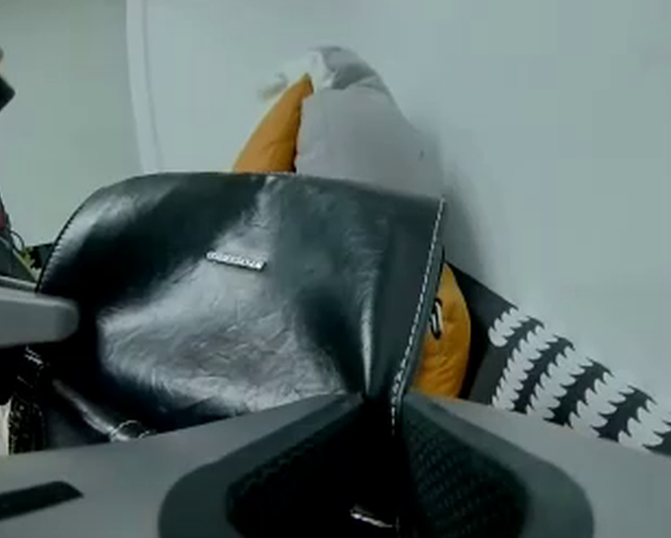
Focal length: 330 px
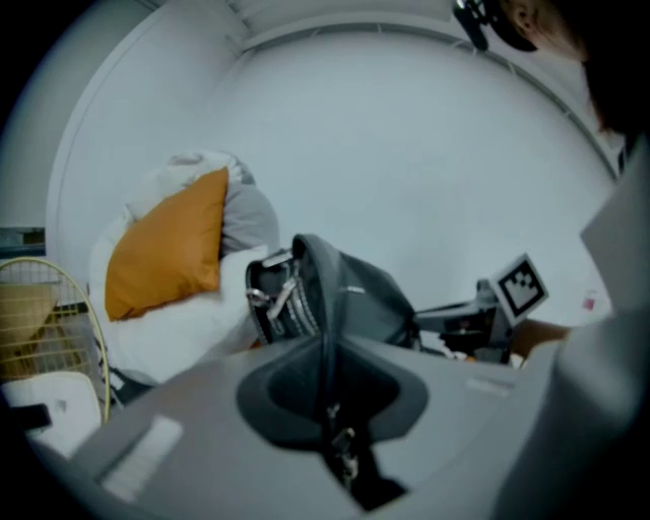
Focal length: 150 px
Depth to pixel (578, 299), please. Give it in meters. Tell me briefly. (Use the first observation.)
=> Estimated at 0.356 m.
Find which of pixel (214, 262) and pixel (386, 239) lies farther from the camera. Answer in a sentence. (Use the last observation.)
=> That's pixel (386, 239).
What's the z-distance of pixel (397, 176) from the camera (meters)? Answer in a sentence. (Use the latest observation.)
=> I'd say 0.506 m.
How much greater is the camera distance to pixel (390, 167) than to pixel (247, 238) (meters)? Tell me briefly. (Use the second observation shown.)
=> Looks like 0.181 m.
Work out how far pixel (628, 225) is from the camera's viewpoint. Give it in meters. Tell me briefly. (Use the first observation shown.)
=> About 0.261 m.
